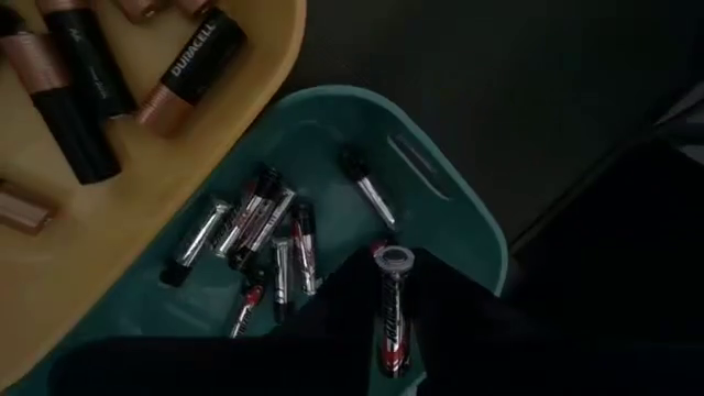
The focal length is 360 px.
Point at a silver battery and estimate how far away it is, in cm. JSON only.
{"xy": [201, 232], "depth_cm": 16.2}
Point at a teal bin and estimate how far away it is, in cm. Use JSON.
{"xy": [323, 117], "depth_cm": 15.9}
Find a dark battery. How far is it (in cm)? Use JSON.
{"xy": [113, 106], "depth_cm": 13.0}
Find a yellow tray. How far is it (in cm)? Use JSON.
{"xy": [111, 204], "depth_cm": 14.3}
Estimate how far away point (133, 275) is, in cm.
16.3
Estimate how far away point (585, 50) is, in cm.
20.0
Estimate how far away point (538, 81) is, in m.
0.20
